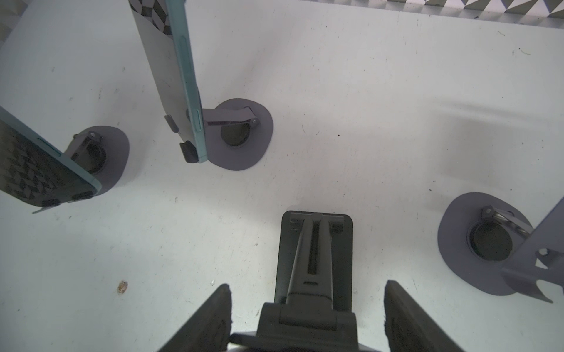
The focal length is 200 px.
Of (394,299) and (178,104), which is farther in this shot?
(178,104)

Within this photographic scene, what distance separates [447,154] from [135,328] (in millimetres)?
354

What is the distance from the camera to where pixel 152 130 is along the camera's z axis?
23.7 centimetres

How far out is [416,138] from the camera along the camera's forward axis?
0.216 m

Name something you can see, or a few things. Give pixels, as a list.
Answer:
- black stand (314,243)

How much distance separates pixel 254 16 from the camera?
10.68 inches

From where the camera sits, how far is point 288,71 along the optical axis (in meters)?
0.246

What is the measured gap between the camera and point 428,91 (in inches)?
8.97

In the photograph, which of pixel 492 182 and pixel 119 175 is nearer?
pixel 492 182

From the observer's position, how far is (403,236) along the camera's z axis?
19.3 cm

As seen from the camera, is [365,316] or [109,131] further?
[109,131]

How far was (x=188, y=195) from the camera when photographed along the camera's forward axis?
0.706ft

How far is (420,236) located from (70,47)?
0.505 metres

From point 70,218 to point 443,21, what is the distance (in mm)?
495

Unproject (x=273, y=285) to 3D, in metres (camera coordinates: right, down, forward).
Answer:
(-0.028, 0.089, 0.188)

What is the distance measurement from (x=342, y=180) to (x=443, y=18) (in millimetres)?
243

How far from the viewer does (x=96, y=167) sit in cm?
22.2

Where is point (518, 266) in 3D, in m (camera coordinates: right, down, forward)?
(0.141, 0.049, 0.129)
